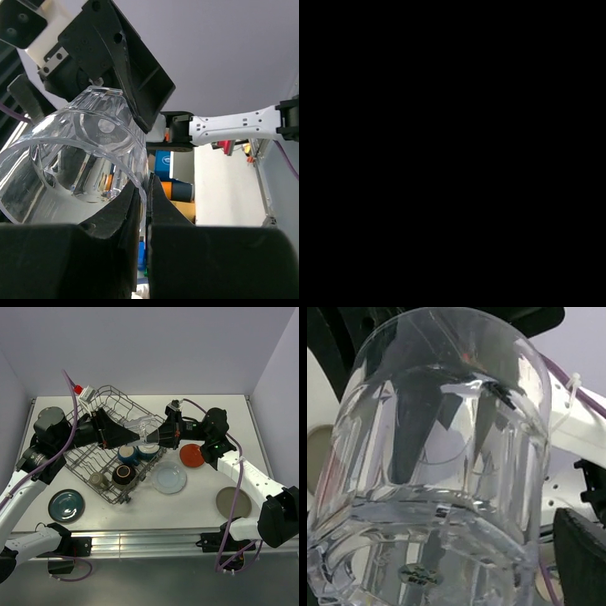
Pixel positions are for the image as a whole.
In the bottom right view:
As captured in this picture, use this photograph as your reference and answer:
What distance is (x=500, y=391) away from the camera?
13.1 centimetres

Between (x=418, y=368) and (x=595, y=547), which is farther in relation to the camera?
(x=418, y=368)

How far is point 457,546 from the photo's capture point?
0.363 feet

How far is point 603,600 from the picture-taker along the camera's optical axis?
3.71 inches

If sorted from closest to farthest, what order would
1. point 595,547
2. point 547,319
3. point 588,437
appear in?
1. point 595,547
2. point 547,319
3. point 588,437

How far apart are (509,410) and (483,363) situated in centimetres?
1.8

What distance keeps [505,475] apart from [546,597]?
38.79 inches

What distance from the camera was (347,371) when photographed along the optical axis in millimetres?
216

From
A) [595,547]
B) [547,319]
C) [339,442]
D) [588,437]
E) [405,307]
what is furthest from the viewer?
[588,437]

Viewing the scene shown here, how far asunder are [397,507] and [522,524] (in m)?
0.035

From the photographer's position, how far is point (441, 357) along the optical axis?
5.27 inches

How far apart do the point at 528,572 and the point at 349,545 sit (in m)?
0.048

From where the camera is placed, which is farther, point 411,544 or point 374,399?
point 374,399

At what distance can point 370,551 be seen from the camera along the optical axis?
0.372 ft

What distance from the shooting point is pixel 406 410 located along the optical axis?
0.406ft

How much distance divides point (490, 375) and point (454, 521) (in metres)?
0.050

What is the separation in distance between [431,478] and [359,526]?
0.021 meters

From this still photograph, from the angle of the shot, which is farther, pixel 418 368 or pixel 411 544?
pixel 418 368

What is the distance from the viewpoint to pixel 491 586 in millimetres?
118

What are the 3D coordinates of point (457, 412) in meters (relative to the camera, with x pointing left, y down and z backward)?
(0.000, -0.012, -0.121)

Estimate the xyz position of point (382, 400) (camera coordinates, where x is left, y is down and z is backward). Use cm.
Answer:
(2.2, -1.7, -13.0)

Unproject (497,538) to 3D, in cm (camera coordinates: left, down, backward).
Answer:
(-1.0, 2.1, -10.8)

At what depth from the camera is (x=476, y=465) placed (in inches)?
4.53
